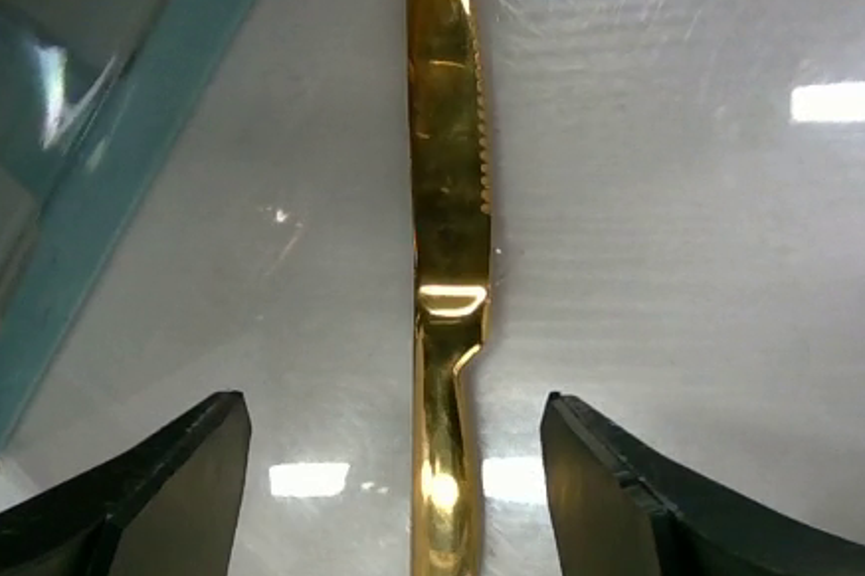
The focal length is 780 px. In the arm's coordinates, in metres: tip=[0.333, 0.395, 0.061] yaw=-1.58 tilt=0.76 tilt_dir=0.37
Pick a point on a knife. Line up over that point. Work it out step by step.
Knife: at (444, 60)
Going straight down, the gripper lands at: (459, 358)
Offset right in the image ≈ -0.004 m
Offset up in the image ≈ 0.071 m
Image right, in the arm's axes = (cos(yaw), sin(yaw)) = (cos(-1.58), sin(-1.58)) = (-0.009, -1.000)
Image up, in the arm's axes = (-sin(yaw), cos(yaw)) = (1.000, -0.009)
Move = offset right · image right + offset up · image up = -0.004 · (-0.009, -1.000) + 0.071 · (1.000, -0.009) = (0.071, 0.003) m
Target = tip + move = (0.333, 0.395) + (0.071, 0.003) = (0.404, 0.398) m
Distance to move = √(0.071² + 0.003²) = 0.071 m
Lined up before moving (within 0.02 m)? 0.071 ≥ 0.02, so no
